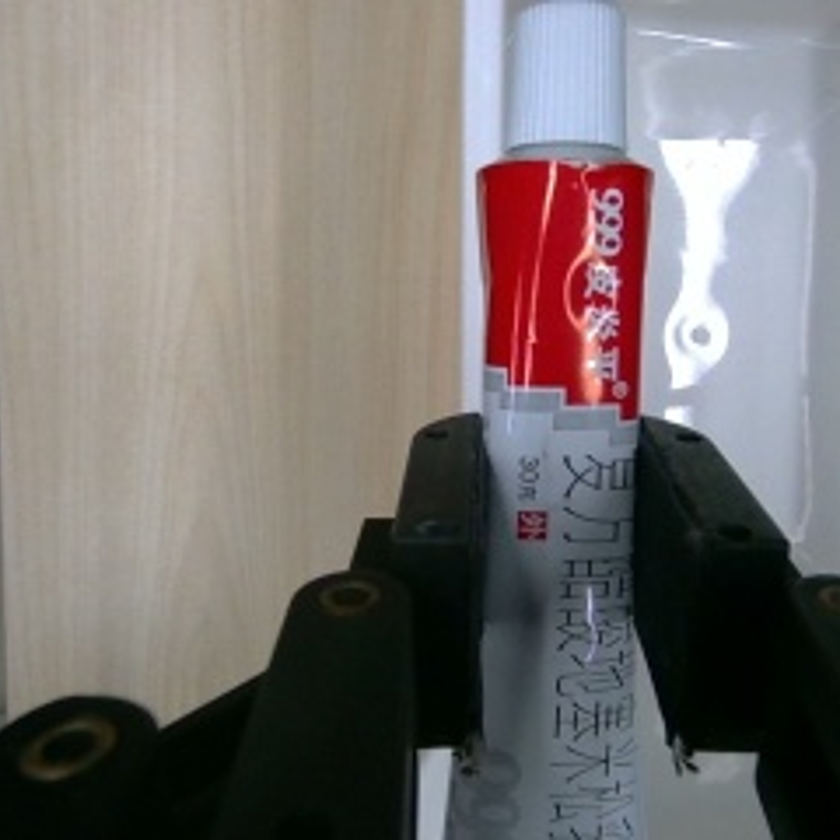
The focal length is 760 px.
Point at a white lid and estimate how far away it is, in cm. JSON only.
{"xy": [579, 106], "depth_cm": 9.0}
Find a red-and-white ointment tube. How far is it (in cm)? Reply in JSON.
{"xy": [547, 782], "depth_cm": 9.2}
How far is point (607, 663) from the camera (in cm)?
9.3
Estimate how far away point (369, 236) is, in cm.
26.9
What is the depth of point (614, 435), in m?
0.093
